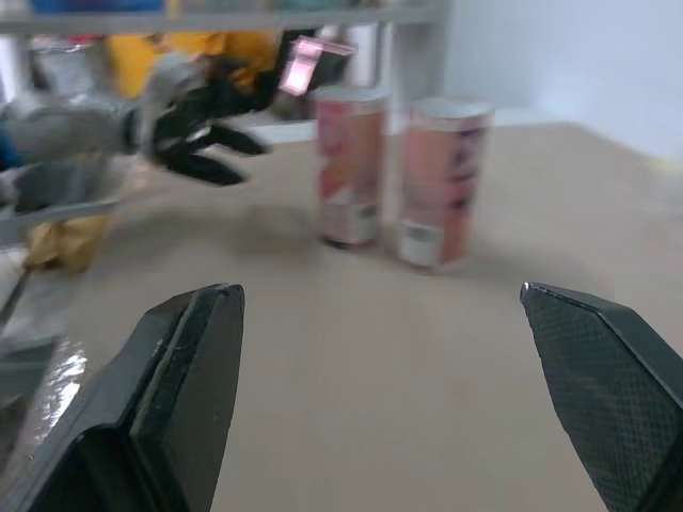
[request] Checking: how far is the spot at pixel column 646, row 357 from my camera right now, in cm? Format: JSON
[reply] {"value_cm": 6.4}
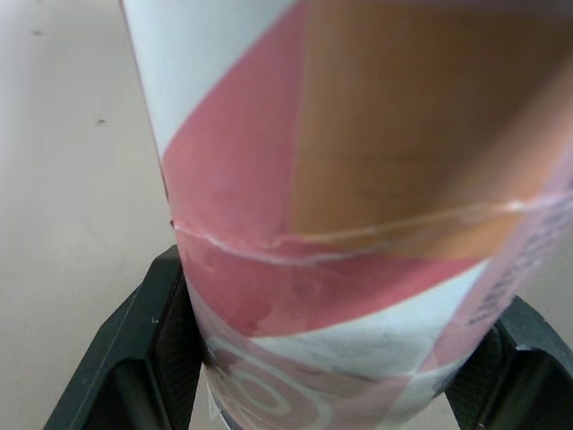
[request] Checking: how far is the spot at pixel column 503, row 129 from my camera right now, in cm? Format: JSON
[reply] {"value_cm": 4.5}
